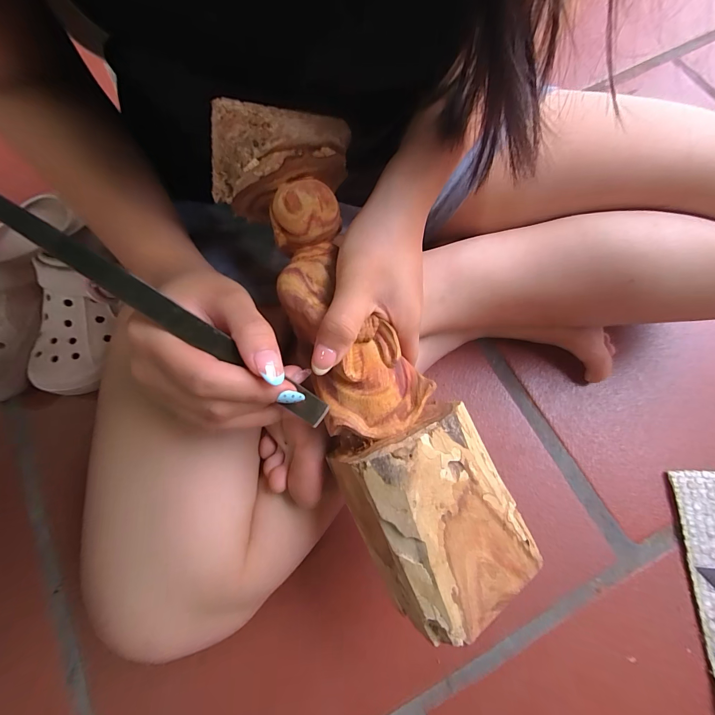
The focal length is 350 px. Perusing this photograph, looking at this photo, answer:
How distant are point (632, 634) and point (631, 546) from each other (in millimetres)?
77

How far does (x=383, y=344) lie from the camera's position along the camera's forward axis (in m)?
0.215

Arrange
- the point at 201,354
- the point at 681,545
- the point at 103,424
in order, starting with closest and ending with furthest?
the point at 201,354
the point at 103,424
the point at 681,545

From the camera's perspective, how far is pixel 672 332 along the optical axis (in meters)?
0.406

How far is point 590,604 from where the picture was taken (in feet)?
1.115

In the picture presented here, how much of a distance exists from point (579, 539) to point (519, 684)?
143mm

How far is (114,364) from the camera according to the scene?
10.89 inches

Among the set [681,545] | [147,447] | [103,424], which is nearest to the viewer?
[147,447]

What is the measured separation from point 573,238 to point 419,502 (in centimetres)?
24.6

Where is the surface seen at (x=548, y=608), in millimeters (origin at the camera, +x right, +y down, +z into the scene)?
(186, 243, 337)

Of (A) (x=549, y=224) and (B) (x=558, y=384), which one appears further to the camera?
(B) (x=558, y=384)

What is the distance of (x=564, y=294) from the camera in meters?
0.296

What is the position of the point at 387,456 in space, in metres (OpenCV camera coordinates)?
(0.016, 0.053, 0.186)

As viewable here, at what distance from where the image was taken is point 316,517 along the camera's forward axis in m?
0.266

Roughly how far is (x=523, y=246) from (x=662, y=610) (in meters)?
0.372

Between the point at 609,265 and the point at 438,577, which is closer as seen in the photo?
the point at 438,577

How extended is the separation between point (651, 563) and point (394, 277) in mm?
392

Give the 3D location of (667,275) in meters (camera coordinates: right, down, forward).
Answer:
(0.237, -0.063, 0.266)

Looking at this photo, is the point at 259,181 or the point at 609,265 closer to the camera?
the point at 259,181

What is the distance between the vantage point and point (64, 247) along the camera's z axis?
5.85 inches

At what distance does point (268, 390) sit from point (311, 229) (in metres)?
0.100

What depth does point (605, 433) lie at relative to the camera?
37.5 centimetres

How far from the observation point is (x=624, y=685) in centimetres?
32.0
